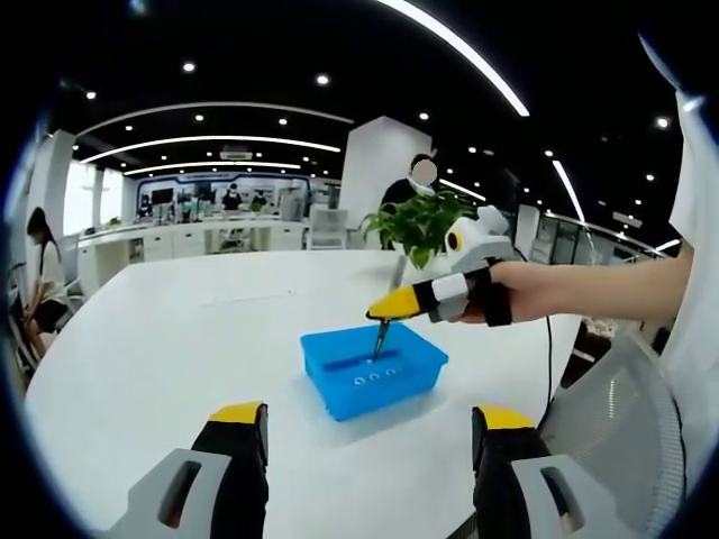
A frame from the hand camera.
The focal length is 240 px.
What's the depth of point <399, 300> in this frame, in mm?
Answer:
About 226 mm
What distance is there between the shallow blue rectangular plastic container @ <349, 393> and point <399, 300>, in mm?
Answer:
About 107 mm
From the camera, how far is the shallow blue rectangular plastic container @ <349, 393>, in mm?
Answer:
About 225 mm
What depth does the camera see point <183, 216> at, in mm?
Answer:
About 3808 mm
